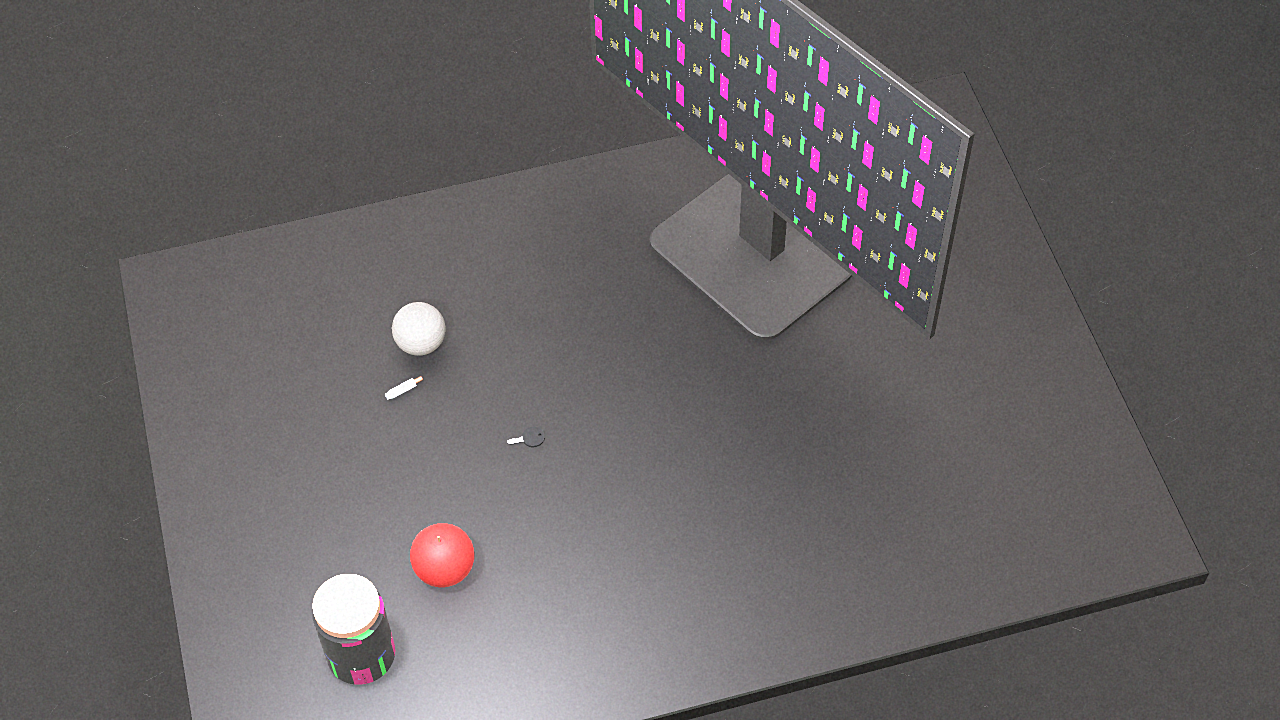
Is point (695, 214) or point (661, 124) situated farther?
point (661, 124)

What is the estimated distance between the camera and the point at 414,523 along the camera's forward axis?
2247mm

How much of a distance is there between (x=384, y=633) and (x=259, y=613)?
184 millimetres

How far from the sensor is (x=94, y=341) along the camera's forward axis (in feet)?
11.367

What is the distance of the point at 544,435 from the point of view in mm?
2305

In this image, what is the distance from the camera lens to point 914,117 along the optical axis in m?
1.980

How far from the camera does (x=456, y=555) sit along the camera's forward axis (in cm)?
215.7

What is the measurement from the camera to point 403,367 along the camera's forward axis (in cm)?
236.4

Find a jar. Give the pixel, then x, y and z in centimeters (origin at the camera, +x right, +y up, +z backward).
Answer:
(353, 629), at (-29.6, -27.9, -203.2)

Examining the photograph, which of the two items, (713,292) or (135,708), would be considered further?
(135,708)

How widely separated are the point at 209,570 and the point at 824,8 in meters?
2.088

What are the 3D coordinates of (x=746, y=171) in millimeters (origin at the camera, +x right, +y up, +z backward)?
(126, 222, -2319)

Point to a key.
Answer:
[530, 437]

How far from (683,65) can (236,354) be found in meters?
0.641

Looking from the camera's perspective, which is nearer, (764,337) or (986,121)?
(764,337)

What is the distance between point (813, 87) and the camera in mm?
2093

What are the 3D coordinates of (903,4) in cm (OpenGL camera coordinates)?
(52.1, 70.2, -388.4)

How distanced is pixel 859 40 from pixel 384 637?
82.36 inches

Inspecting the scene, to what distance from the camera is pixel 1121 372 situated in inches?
133.91
